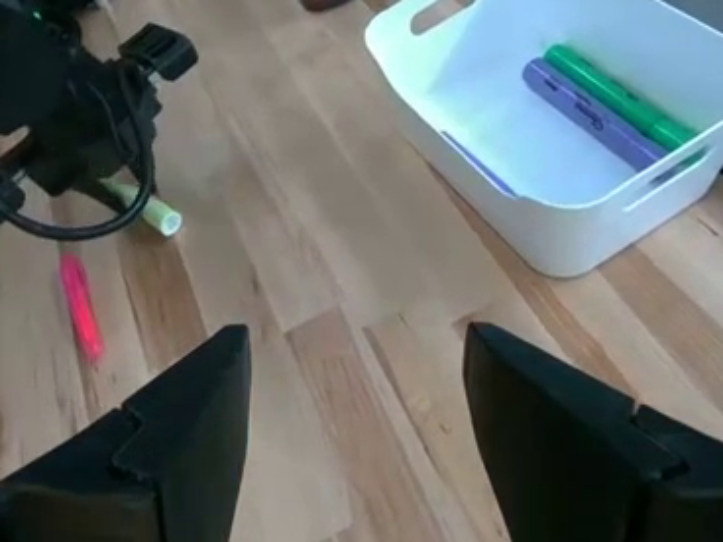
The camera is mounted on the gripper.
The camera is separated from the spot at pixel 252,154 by 0.47 meters.
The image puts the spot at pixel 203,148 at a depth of 0.49 meters.
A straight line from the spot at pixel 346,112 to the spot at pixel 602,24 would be 0.18 meters long.
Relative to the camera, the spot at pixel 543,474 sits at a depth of 0.08 meters.
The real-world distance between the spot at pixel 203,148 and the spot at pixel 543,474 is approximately 0.45 meters.
